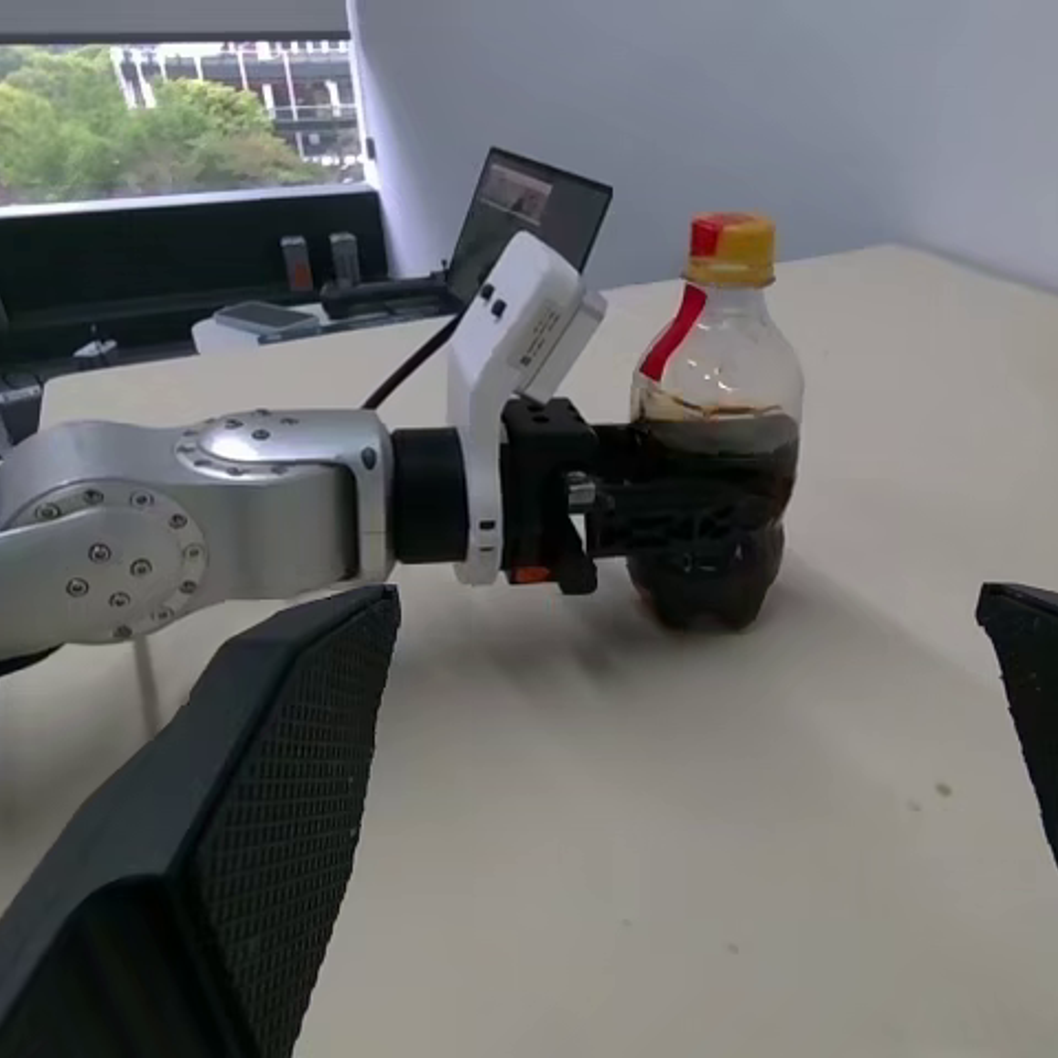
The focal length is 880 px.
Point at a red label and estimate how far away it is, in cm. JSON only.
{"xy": [693, 298], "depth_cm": 32.2}
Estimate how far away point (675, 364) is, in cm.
32.3
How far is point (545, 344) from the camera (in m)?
0.291
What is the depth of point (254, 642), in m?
0.078
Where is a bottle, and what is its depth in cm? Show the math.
Pixel: (717, 384)
Edges: (700, 624), (731, 215)
Apparent size = √((731 − 700)² + (624 − 215)²) = 410 px
True size ≈ 15.9 cm
Depth = focal length × true size / apparent size = 880 × 15.9 / 410 = 34.1 cm
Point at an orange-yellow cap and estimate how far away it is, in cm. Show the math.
Pixel: (732, 243)
Edges: (691, 250), (774, 250)
Apparent size = 774 − 691 = 83 px
True size ≈ 3.0 cm
Depth = focal length × true size / apparent size = 880 × 3.0 / 83 = 31.8 cm
